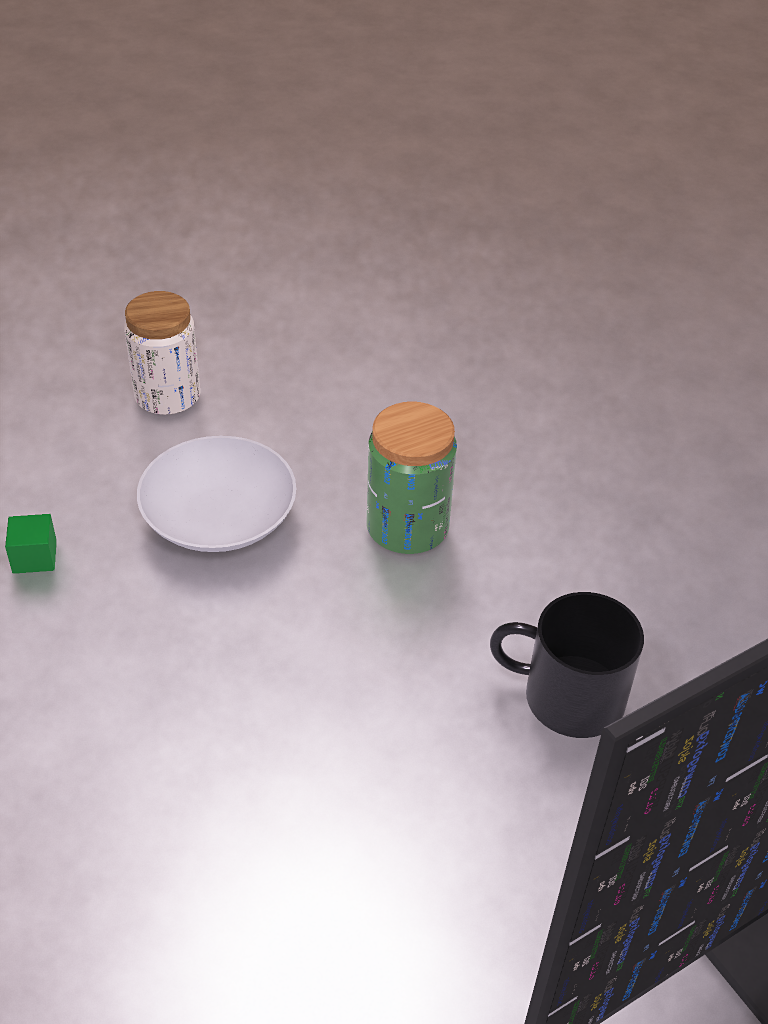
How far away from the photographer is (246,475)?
1249mm

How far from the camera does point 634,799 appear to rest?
584 mm

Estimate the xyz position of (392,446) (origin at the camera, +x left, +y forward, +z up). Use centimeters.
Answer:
(-0.7, 110.8, 5.7)

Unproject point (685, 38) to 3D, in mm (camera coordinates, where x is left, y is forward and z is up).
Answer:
(-464, 1958, 729)

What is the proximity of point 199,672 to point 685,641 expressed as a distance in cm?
42.9

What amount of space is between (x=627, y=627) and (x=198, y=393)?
531 millimetres

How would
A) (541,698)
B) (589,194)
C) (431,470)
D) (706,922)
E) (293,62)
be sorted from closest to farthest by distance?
(706,922), (541,698), (431,470), (589,194), (293,62)

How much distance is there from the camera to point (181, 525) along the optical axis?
3.959ft

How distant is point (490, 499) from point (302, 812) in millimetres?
390

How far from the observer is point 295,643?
3.666 feet

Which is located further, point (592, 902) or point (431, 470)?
point (431, 470)

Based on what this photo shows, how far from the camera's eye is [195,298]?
4.795 ft

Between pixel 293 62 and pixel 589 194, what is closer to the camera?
pixel 589 194

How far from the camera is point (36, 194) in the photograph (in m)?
1.60

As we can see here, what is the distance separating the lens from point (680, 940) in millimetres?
791

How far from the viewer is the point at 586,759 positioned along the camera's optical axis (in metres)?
1.04

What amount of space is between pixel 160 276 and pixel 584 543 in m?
0.61
